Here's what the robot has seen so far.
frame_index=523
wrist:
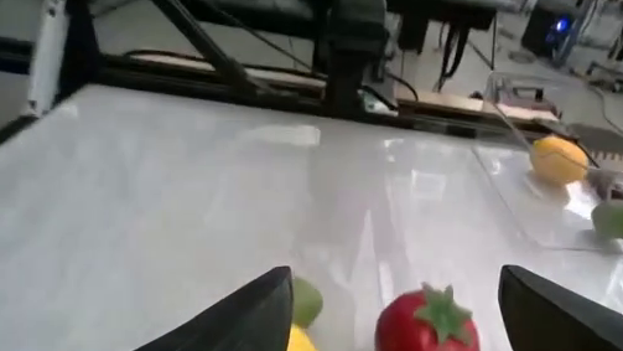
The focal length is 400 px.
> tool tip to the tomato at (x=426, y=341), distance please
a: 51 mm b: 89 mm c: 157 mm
c
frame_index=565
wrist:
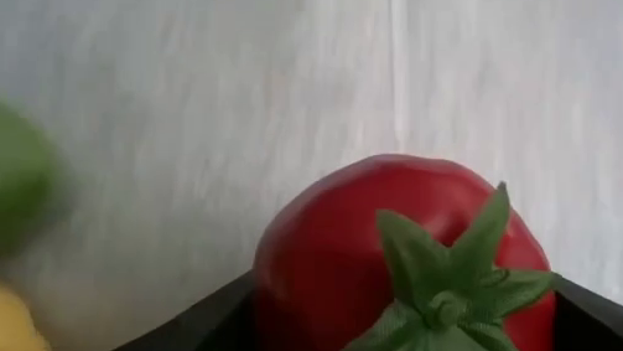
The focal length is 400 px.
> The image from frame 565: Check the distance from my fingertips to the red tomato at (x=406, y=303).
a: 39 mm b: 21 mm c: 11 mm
a
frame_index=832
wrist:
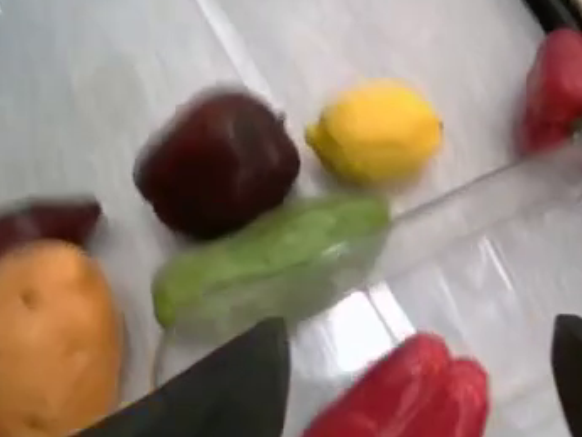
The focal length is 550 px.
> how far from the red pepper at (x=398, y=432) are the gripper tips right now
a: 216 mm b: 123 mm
b
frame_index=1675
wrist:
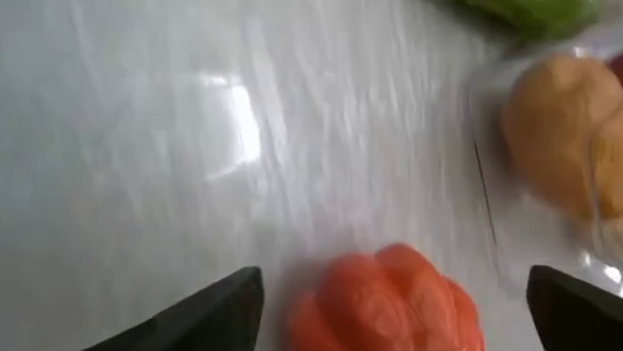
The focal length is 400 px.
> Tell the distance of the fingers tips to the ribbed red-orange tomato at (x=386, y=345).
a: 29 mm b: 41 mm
b
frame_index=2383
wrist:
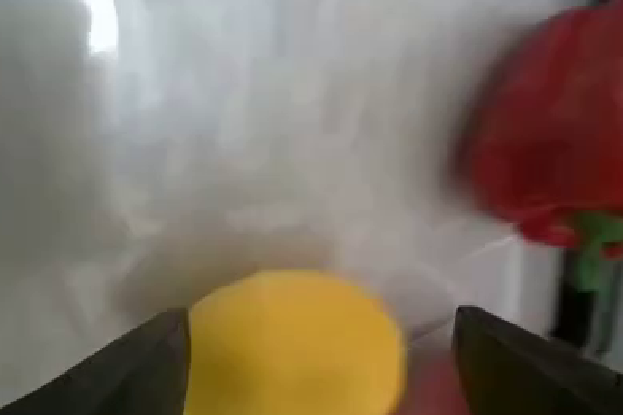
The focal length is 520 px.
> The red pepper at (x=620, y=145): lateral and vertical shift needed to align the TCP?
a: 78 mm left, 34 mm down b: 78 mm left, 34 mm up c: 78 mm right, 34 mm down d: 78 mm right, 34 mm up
d
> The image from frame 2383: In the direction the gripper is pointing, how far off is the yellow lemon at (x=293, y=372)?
7 mm
